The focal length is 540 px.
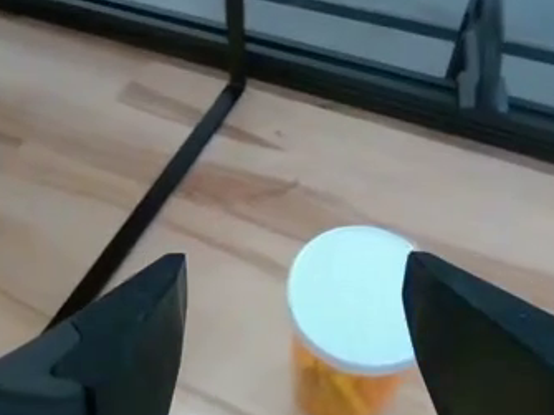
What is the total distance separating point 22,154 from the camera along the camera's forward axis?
0.909 feet

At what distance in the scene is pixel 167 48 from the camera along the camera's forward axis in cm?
32.6

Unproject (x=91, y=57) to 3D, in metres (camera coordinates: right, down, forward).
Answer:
(-0.118, -0.096, 0.330)

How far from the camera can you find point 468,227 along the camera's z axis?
0.822ft

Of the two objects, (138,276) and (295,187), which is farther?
(295,187)

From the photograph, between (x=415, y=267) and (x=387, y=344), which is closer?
(x=415, y=267)

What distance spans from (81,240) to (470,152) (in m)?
0.198

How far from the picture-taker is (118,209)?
255 mm

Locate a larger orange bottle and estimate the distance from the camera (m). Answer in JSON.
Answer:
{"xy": [351, 324], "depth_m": 0.154}

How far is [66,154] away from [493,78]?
22.3 centimetres

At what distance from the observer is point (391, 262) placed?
167 millimetres

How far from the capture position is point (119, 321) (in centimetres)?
7.3

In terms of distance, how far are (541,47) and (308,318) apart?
1855 mm

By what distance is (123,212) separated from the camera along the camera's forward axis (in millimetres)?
255

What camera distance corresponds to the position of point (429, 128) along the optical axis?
0.289 meters

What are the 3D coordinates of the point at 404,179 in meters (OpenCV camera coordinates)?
(0.063, -0.014, 0.268)

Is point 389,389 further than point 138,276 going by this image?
Yes

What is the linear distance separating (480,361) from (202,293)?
0.528 feet
